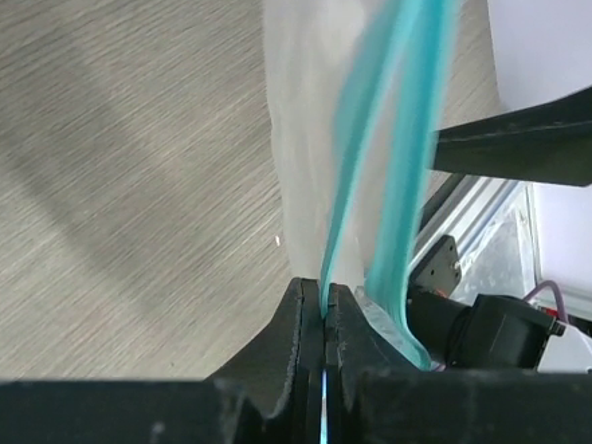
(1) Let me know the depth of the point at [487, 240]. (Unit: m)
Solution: 0.641 metres
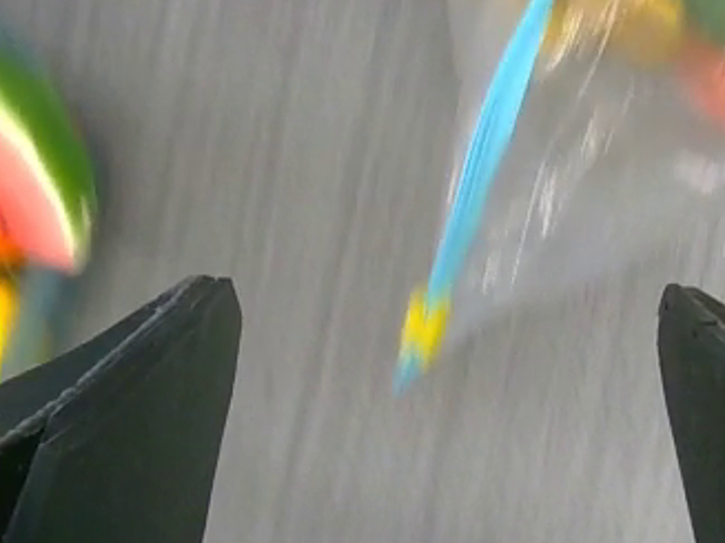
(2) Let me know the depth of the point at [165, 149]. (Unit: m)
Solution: 0.412 metres
